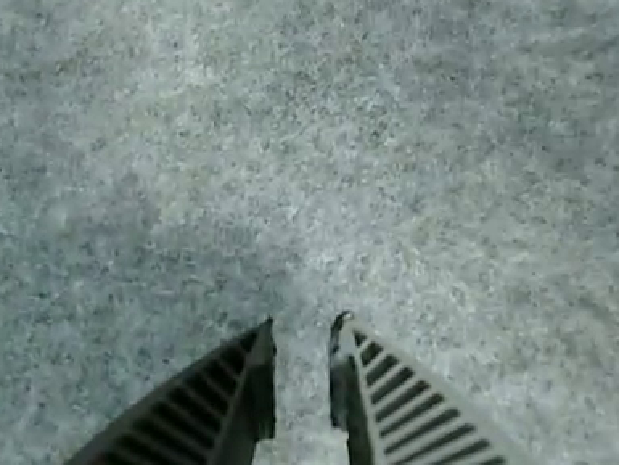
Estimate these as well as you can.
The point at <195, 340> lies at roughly 15.9 centimetres from the camera.
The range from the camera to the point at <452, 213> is 15.2 centimetres.
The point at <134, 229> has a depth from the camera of 16.6 centimetres.
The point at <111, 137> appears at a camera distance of 17.0 centimetres.
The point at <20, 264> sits 17.0 centimetres from the camera.
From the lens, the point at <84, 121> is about 17.2 centimetres away.
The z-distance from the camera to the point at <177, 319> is 16.0 centimetres.
